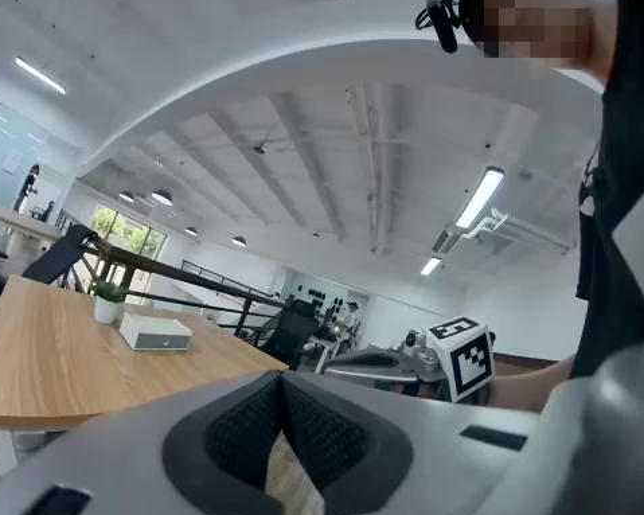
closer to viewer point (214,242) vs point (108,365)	Point (108,365).
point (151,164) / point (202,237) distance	2.74 m.
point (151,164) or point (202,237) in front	Point (151,164).
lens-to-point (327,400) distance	0.08 m.
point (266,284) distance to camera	5.94 m.
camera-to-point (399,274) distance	5.98 m.
